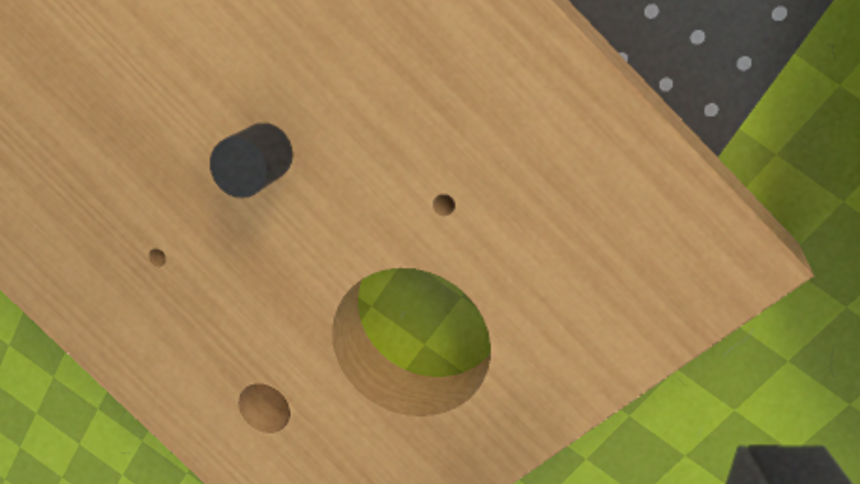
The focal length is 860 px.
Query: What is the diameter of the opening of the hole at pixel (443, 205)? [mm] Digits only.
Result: 5
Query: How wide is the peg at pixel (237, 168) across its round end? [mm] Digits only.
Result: 12
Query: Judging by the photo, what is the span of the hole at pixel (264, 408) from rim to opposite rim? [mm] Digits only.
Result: 13
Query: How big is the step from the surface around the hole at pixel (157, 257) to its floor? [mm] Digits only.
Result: 6
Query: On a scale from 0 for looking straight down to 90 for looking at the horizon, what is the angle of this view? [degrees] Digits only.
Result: 22
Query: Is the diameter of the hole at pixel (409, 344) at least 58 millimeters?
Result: no
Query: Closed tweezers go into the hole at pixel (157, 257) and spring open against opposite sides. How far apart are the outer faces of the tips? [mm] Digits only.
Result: 4
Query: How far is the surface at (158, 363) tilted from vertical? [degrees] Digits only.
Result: 90
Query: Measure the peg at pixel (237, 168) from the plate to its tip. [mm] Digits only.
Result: 14
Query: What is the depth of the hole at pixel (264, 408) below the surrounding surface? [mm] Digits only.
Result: 11
